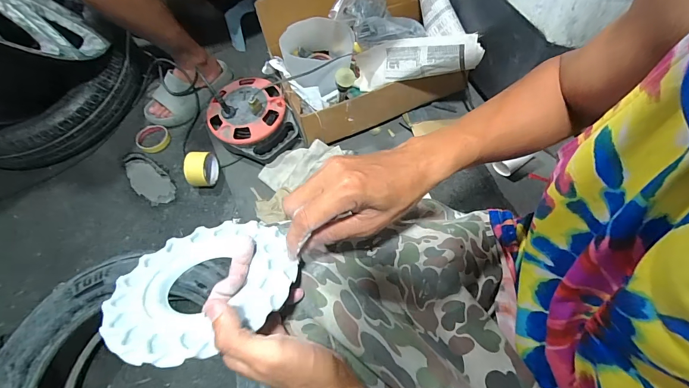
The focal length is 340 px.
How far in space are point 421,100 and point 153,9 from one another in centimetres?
65.6

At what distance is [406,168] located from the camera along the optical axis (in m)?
0.307

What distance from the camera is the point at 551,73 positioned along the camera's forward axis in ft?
1.178

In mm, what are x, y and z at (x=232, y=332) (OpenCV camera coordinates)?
(-75, 93, 227)

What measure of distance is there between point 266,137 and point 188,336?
2.141ft

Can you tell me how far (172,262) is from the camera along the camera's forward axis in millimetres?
338

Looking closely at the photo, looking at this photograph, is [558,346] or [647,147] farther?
[558,346]

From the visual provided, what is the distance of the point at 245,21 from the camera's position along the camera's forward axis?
101.4 centimetres

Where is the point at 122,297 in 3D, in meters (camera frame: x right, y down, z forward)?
(-0.198, 0.092, 0.302)

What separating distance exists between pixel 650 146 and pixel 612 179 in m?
0.040

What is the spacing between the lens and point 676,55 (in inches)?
7.73

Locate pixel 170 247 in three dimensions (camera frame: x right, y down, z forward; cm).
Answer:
(-18.3, 5.7, 35.6)

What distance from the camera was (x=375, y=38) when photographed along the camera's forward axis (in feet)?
2.678

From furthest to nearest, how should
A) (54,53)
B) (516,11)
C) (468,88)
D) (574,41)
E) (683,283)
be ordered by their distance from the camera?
(468,88) > (54,53) > (516,11) > (574,41) > (683,283)

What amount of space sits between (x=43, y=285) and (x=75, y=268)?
0.260ft

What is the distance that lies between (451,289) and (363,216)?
15.3 centimetres

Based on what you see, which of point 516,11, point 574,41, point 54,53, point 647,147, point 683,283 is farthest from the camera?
point 54,53

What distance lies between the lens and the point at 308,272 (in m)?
0.338

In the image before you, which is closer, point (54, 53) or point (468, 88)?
point (54, 53)

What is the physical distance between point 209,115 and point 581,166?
83.0 centimetres

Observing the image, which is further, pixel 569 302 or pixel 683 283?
pixel 569 302

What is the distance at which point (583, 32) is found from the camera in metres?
0.574

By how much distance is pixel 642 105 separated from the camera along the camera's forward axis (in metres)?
0.214
